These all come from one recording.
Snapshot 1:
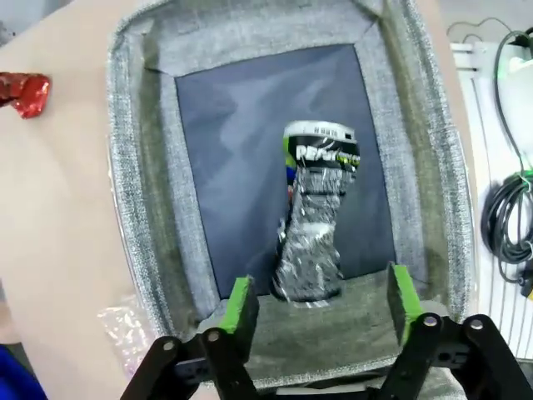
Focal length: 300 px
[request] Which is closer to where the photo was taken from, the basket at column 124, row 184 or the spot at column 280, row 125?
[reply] The basket at column 124, row 184
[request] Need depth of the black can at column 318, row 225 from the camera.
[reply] 20.6 centimeters
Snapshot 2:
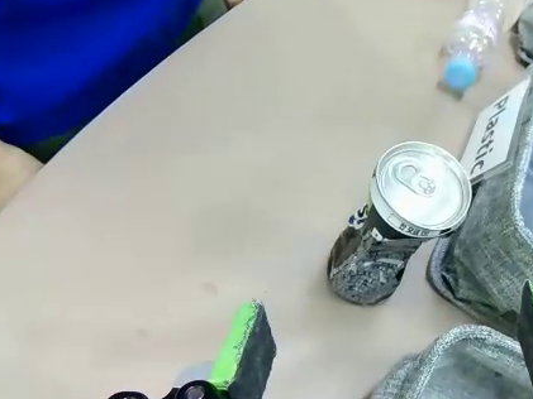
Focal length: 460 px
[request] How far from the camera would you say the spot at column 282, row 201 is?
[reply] 36.4 centimeters
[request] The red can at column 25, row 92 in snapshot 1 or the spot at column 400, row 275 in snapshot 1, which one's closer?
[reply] The spot at column 400, row 275 in snapshot 1
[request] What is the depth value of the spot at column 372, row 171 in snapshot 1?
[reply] 24.5 centimeters
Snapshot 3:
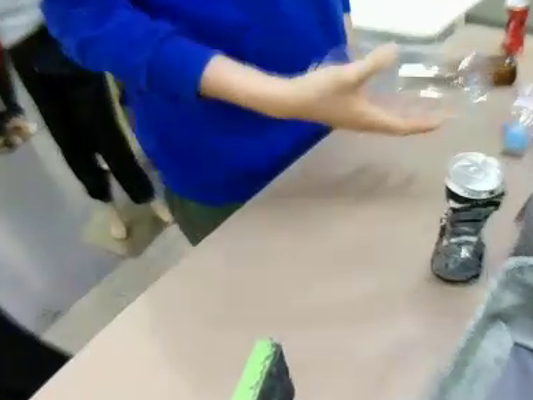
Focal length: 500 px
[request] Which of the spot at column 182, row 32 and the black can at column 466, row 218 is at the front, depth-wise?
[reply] The black can at column 466, row 218
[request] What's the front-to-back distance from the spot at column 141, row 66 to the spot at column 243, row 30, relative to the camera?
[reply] 7.6 centimeters
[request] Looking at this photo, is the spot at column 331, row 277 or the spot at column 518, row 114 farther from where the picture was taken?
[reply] The spot at column 518, row 114
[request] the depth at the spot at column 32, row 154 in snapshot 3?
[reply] 246.2 centimeters
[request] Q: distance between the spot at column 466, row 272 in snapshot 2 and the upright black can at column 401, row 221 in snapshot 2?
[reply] 12.0 centimeters
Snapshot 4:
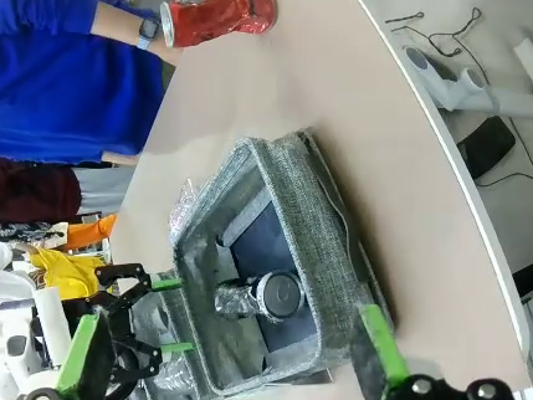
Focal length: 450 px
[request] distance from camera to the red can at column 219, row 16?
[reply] 45.5 centimeters
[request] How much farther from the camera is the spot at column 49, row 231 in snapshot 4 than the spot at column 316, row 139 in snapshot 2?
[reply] 182.3 centimeters
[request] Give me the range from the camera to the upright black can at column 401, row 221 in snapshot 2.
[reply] 21.7 centimeters
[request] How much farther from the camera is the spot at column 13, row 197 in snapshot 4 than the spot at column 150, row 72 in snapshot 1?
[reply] 169.4 centimeters
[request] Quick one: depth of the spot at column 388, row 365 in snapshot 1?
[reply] 17.9 centimeters
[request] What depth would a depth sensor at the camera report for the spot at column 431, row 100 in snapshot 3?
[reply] 50.3 centimeters
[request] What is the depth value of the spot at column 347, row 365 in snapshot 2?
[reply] 30.0 centimeters
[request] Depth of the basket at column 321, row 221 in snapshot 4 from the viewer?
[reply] 38.5 centimeters
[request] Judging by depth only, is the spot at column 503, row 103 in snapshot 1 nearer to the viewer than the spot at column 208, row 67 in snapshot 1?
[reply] No
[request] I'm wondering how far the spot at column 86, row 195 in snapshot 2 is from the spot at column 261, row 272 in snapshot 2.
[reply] 15.4 centimeters
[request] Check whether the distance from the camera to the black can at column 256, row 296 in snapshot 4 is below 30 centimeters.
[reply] No
